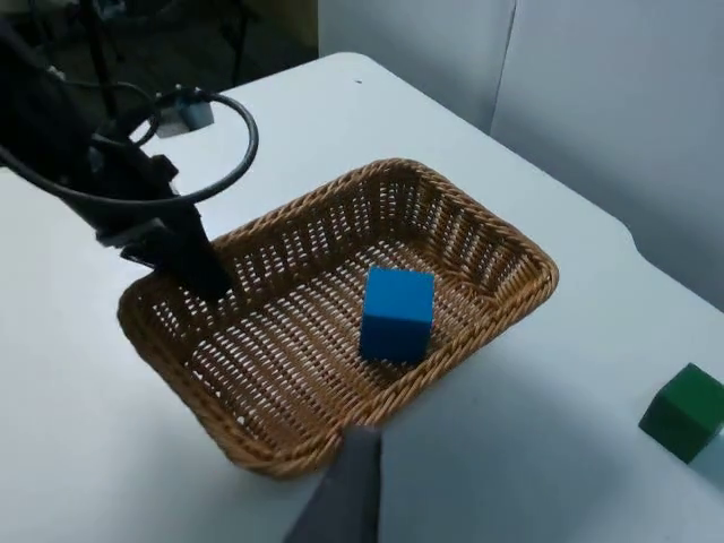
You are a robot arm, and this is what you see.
Prompt: If a gradient fades the image to black at its bottom edge, which of the blue cube near x=398, y=296 or the green cube near x=684, y=415 would be dimmed more? Answer in JSON.
Response: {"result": "the green cube"}

Prompt: Suppose an object were set at the exact midpoint of the blue cube near x=398, y=296 and the green cube near x=684, y=415. Would it show up right of the blue cube near x=398, y=296 in the image? Answer in JSON.
Response: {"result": "yes"}

Prompt: To stack the green cube near x=684, y=415 on top of the blue cube near x=398, y=296, which way across the picture must the green cube near x=684, y=415 be moved, right or left? Answer in JSON.
Response: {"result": "left"}

